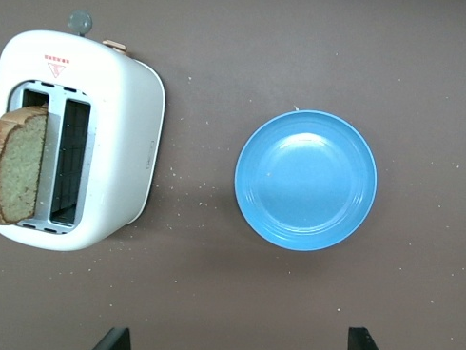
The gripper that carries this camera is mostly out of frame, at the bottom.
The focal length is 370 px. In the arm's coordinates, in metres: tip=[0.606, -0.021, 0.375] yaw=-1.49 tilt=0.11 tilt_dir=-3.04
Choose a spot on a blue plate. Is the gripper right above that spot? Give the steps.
Blue plate: at (305, 180)
Spot straight below the gripper: (256, 188)
Error right in the picture ~ 0.072 m
Error up in the picture ~ 0.009 m
Picture right, in the arm's axes = (cos(yaw), sin(yaw)) = (cos(-1.49), sin(-1.49)) = (0.081, -0.997)
Picture up, in the arm's axes = (-sin(yaw), cos(yaw)) = (0.997, 0.081)
Move = error right * picture right + error up * picture up = 0.072 * (0.081, -0.997) + 0.009 * (0.997, 0.081) = (0.015, -0.071) m
Target = tip + move = (0.606, -0.021) + (0.015, -0.071) = (0.621, -0.092) m
Length of the move = sqrt(0.015**2 + (-0.071)**2) = 0.073 m
Lined up (within 0.02 m)? 0.073 >= 0.02, so no
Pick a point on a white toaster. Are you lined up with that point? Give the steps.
White toaster: at (127, 155)
Spot straight below the gripper: (256, 188)
Error right in the picture ~ -0.137 m
Error up in the picture ~ 0.060 m
Picture right, in the arm's axes = (cos(yaw), sin(yaw)) = (cos(-1.49), sin(-1.49)) = (0.081, -0.997)
Picture up, in the arm's axes = (-sin(yaw), cos(yaw)) = (0.997, 0.081)
Move = error right * picture right + error up * picture up = -0.137 * (0.081, -0.997) + 0.060 * (0.997, 0.081) = (0.049, 0.141) m
Target = tip + move = (0.606, -0.021) + (0.049, 0.141) = (0.655, 0.120) m
Length of the move = sqrt(0.049**2 + 0.141**2) = 0.149 m
Lined up (within 0.02 m)? 0.149 >= 0.02, so no
